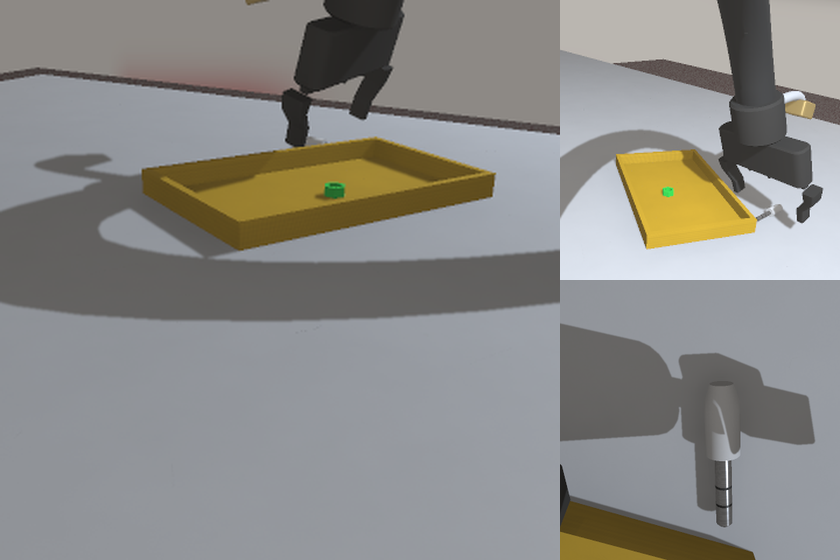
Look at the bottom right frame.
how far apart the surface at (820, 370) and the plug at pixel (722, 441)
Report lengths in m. 0.046
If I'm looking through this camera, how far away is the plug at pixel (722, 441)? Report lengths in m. 0.135
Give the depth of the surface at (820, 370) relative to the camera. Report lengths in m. 0.144
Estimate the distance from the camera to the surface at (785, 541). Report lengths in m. 0.165
